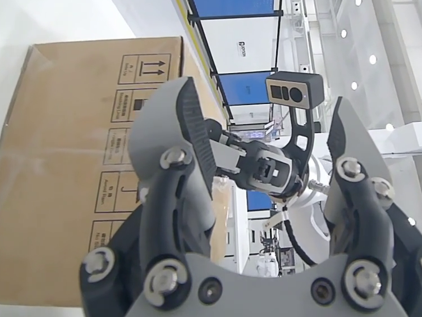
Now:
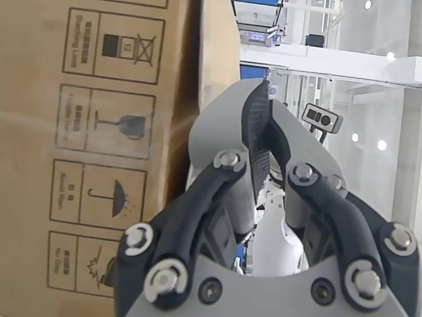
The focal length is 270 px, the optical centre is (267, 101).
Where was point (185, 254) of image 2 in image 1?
on the gripper
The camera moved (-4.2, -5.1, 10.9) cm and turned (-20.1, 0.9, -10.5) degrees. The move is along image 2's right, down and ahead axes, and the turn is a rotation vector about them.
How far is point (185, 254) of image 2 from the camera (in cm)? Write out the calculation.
In image 1: it moves with the camera, so can't triangulate
Depth ≈ 6.3 cm
